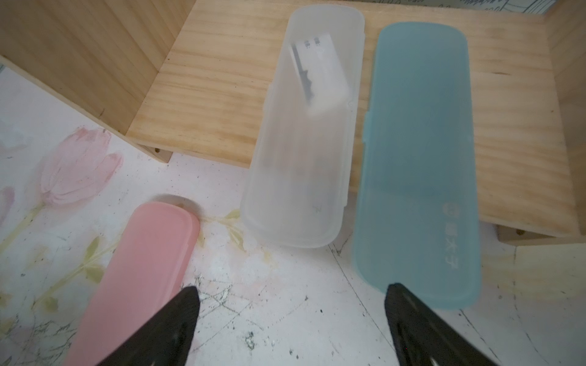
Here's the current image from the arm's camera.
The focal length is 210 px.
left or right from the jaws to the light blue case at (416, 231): Right.
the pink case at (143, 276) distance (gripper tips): 18.6cm.
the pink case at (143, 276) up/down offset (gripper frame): Down 8.4cm.
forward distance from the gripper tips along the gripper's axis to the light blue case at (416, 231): 4.2cm.
